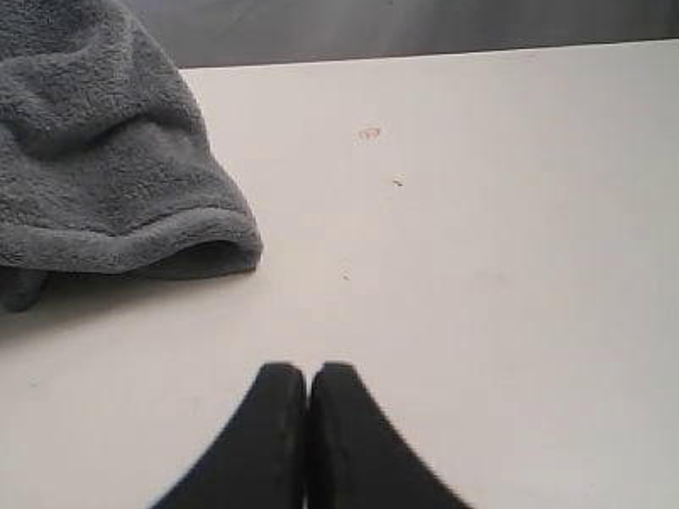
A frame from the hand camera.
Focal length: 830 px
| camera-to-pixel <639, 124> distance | 57 cm. |
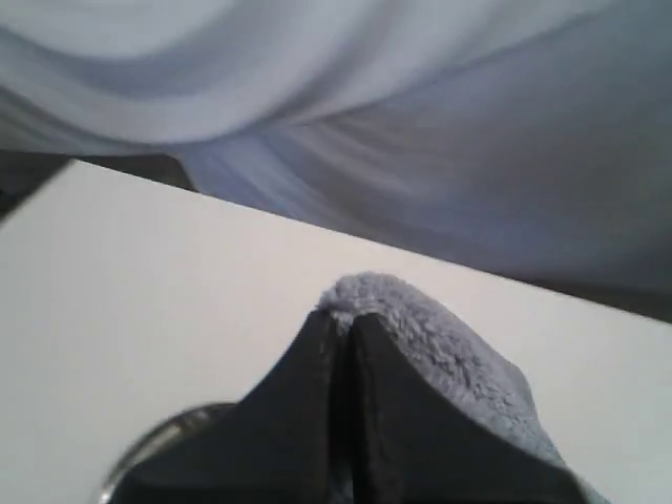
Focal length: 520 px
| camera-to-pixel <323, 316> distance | 11 cm. |
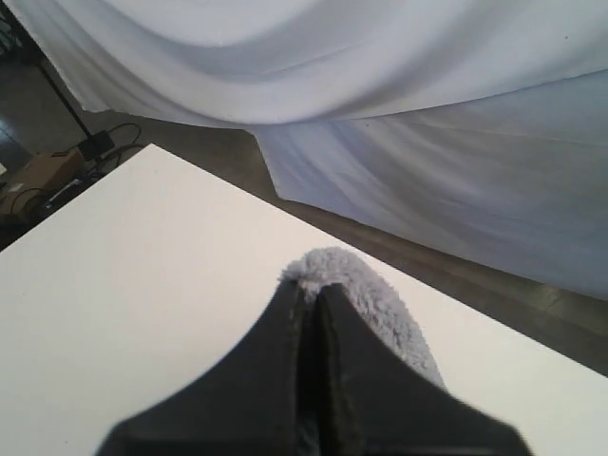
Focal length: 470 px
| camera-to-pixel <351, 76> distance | 114 cm. |
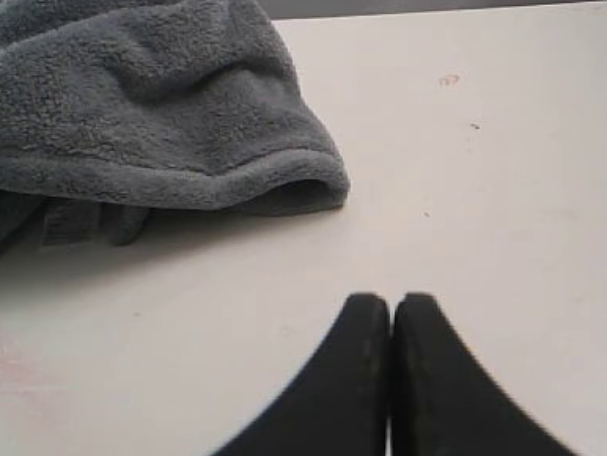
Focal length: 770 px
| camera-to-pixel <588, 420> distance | 32 cm. |
